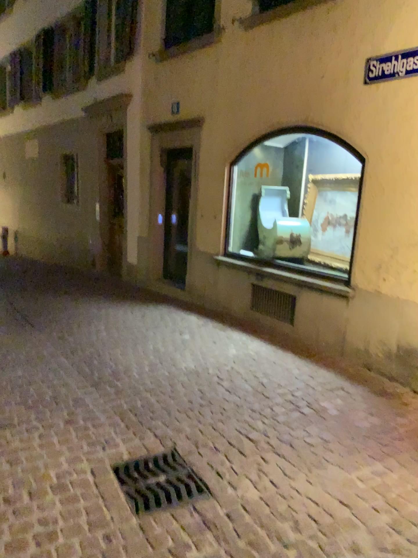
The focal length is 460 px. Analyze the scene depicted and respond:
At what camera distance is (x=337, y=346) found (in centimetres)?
427

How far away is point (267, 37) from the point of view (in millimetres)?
4754

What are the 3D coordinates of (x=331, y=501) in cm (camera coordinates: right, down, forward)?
(59, 110, 223)

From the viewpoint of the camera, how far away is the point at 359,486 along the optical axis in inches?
93.0

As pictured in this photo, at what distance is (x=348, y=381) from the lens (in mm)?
3830

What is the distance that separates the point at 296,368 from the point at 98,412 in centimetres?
178

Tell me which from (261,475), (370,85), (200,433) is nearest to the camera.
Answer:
(261,475)

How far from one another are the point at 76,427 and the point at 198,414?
2.63 feet

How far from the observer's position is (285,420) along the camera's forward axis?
3.10m

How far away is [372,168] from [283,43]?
171 centimetres

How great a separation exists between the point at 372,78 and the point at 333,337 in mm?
2261

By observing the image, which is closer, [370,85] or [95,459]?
[95,459]

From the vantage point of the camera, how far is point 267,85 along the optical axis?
15.7 feet

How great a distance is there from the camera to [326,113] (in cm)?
423

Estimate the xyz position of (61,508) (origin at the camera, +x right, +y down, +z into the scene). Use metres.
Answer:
(-0.68, 1.09, 2.15)

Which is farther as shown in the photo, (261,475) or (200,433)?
(200,433)

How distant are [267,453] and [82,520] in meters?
1.10

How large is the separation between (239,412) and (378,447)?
0.92 m

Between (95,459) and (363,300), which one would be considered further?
(363,300)

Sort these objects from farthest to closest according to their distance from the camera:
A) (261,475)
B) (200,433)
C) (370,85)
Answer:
(370,85), (200,433), (261,475)

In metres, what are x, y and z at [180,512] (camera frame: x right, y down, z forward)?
(-0.13, 1.12, 2.17)

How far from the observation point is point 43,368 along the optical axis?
3.95 m

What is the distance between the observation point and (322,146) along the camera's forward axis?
4.95 metres
